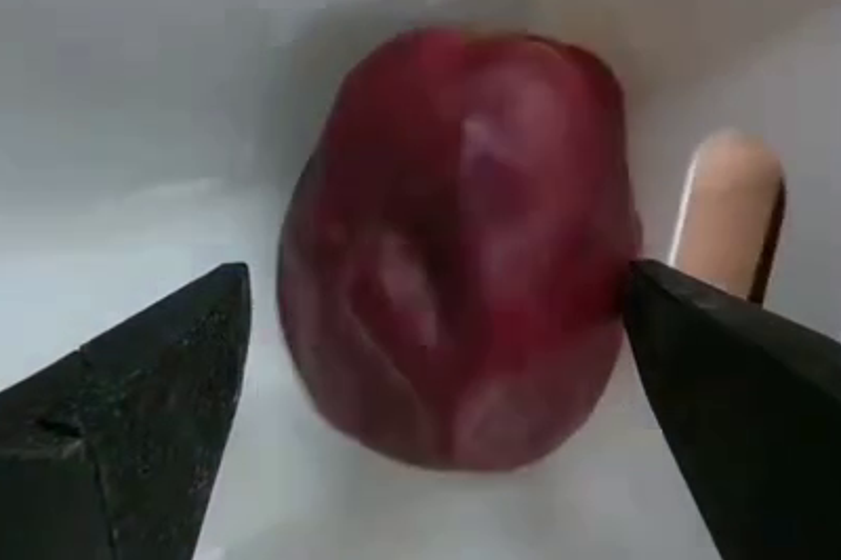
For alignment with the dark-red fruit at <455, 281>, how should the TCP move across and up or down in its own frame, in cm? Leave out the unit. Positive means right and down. [+0.0, -0.4]
